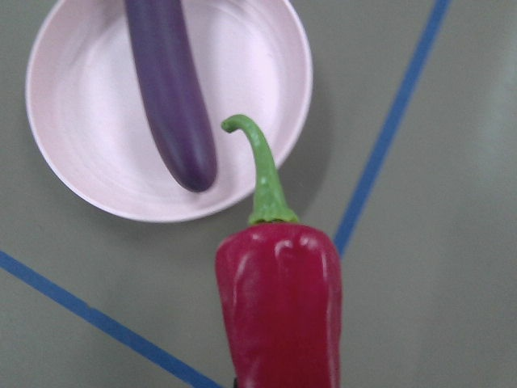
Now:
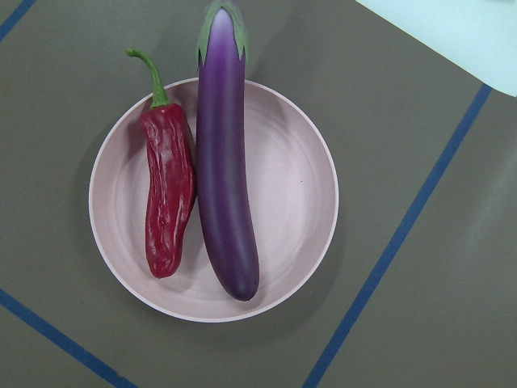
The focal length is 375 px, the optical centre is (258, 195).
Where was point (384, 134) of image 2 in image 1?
out of view
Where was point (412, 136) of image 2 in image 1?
out of view
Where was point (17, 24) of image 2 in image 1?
out of view
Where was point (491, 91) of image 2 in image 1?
out of view
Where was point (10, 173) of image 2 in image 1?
out of view
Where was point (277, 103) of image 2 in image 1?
out of view
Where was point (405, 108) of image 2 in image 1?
out of view
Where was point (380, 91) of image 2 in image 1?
out of view
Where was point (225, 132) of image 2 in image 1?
out of view
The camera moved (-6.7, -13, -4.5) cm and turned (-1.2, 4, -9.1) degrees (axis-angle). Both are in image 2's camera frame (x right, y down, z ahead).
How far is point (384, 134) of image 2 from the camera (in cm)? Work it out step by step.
In image 1: out of view, so can't triangulate
Depth by eye: about 33.8 cm
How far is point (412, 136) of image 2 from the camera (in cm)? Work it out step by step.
In image 1: out of view, so can't triangulate
Depth by eye: about 33.9 cm
